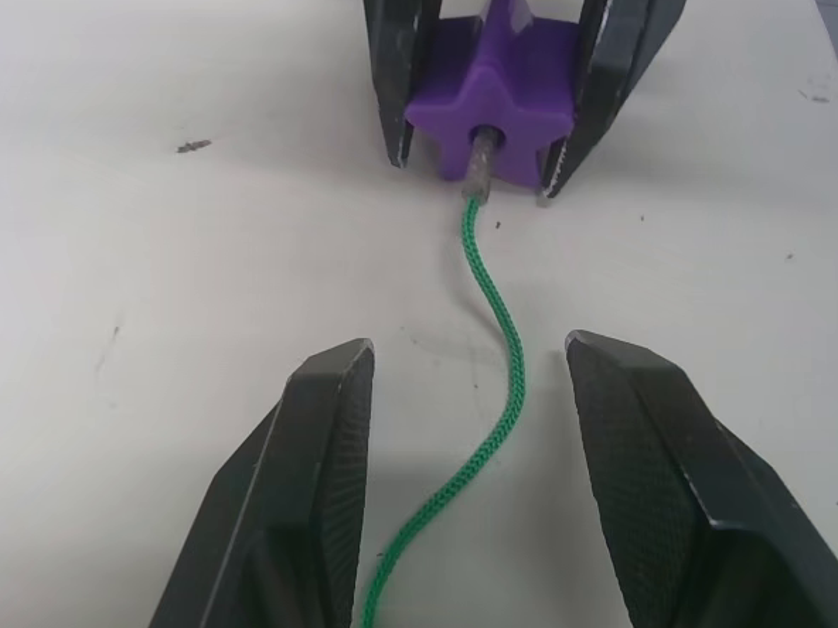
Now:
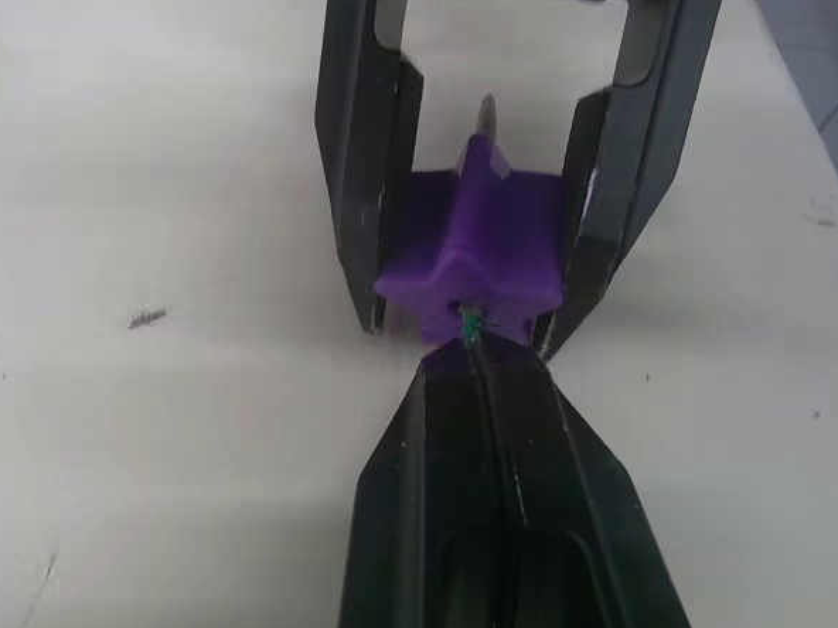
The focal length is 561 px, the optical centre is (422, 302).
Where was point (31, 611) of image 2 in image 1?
[103, 363]
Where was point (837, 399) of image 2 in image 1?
[807, 245]
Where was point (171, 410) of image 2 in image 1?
[216, 220]
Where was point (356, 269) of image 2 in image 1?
[384, 91]
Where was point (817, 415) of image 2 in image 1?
[787, 256]
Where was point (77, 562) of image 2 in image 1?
[138, 330]
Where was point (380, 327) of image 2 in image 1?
[405, 161]
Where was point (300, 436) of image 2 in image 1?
[329, 245]
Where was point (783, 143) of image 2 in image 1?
[789, 28]
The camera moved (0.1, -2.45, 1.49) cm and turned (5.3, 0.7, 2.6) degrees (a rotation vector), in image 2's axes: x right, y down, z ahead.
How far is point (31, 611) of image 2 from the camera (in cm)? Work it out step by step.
Match in image 1: (103, 363)
Lens distortion: small
Corrected for the turn = (103, 363) rotated by (-5.3, -0.7, -2.6) degrees = (93, 432)
Disparity in y = 432 - 611 = -179 px
Pixels from centre = 432 - 302 = 130 px
Depth = (focal length * move down - pixels from centre * move ahead) / disparity = (561 * (-2.45) - 130 * 1.49) / (-179) = (-1374.45 - 193.7) / (-179) = -1568.15 / (-179) = 8.8 cm
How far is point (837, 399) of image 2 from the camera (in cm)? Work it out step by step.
Match in image 1: (807, 245)
Lens distortion: small
Corrected for the turn = (807, 245) rotated by (-5.3, -0.7, -2.6) degrees = (793, 280)
Disparity in y = 280 - 399 = -119 px
Pixels from centre = 280 - 302 = -22 px
Depth = (focal length * move down - pixels from centre * move ahead) / disparity = (561 * (-2.45) - (-22) * 1.49) / (-119) = (-1374.45 - (-32.78)) / (-119) = -1341.67 / (-119) = 11.3 cm
